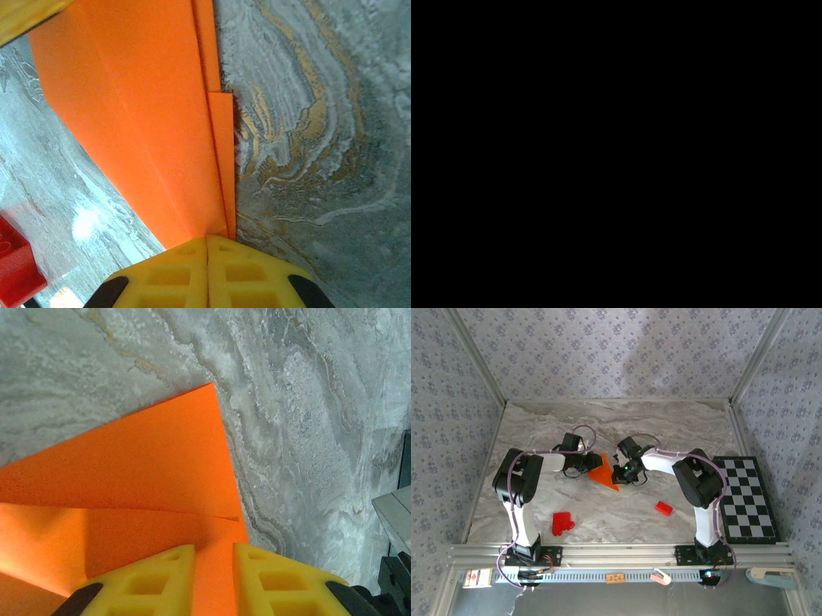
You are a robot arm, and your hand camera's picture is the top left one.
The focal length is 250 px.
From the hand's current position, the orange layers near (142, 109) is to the left.
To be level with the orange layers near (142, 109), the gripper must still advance 1 centimeter.
